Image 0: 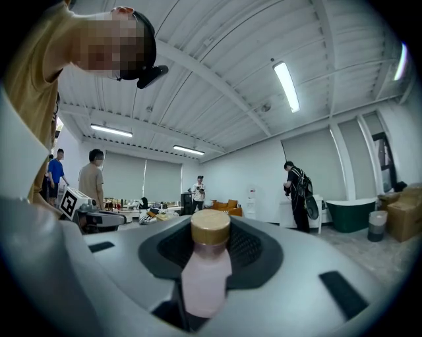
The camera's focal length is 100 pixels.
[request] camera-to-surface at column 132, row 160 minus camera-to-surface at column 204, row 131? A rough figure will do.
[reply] 74 centimeters
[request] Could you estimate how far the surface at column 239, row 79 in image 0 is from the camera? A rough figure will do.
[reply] 131 centimeters
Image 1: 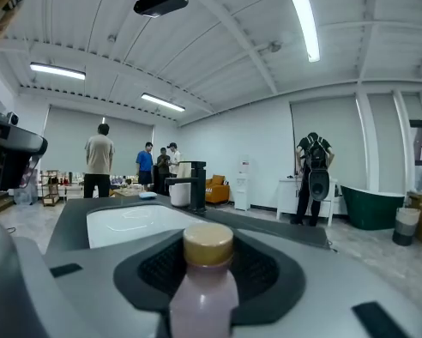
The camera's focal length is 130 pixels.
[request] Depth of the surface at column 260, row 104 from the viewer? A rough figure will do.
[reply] 301 centimeters
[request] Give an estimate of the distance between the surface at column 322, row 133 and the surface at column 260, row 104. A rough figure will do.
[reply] 165 centimeters
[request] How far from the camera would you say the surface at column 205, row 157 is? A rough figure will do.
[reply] 408 centimeters
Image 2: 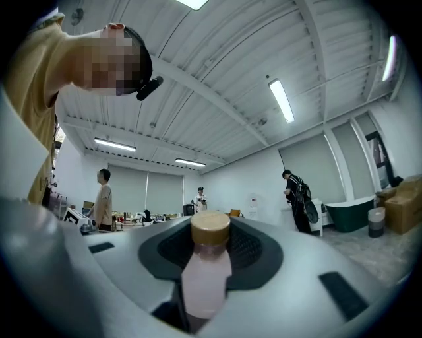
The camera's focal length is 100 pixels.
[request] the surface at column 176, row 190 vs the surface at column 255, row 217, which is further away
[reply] The surface at column 176, row 190
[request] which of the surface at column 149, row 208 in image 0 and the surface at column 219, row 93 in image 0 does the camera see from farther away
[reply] The surface at column 149, row 208 in image 0
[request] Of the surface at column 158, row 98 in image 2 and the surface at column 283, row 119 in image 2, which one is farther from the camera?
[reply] The surface at column 283, row 119 in image 2
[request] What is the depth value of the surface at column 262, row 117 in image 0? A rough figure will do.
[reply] 224 centimeters
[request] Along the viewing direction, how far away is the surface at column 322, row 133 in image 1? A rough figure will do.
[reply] 220 centimeters
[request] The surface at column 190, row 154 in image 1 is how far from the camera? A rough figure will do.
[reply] 449 centimeters
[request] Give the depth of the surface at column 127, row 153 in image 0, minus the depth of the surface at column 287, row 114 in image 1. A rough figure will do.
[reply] 83 centimeters
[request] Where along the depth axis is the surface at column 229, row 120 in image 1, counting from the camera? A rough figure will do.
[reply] 358 centimeters
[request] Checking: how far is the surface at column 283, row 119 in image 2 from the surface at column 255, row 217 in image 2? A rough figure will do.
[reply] 285 centimeters
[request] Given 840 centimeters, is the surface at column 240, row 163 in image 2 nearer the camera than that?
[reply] Yes
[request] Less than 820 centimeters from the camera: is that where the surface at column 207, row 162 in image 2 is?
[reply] Yes
